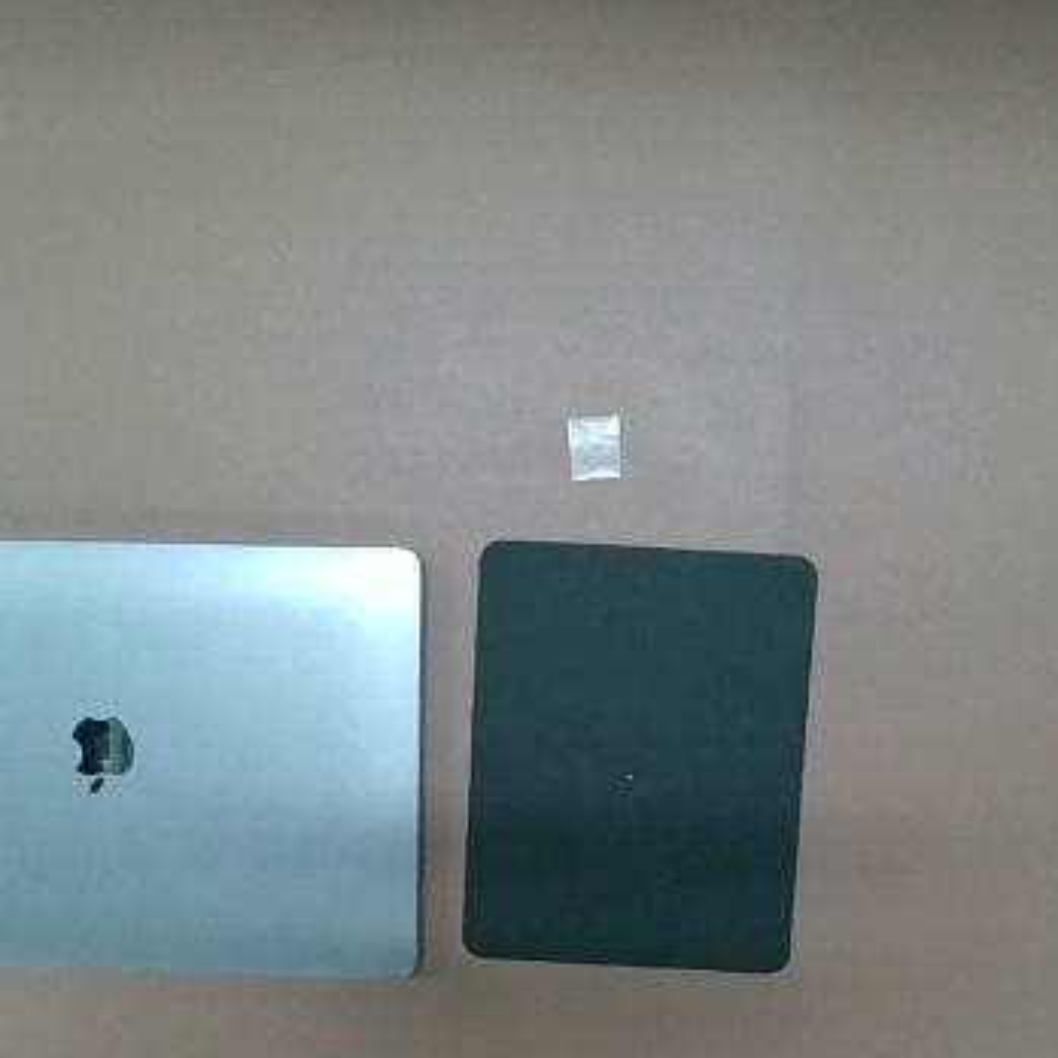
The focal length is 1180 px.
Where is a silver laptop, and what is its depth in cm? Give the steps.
Location: (89, 752)
Opposite edges: (104, 965), (114, 542)
Apparent span = sqrt((114 - 104)**2 + (965 - 542)**2) = 423 px
Actual span ~ 20.9 cm
Distance from the camera = focal length * actual span / apparent span = 1180 * 20.9 / 423 = 58.3 cm
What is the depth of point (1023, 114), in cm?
54.8
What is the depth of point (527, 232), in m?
0.56
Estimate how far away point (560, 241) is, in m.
0.56
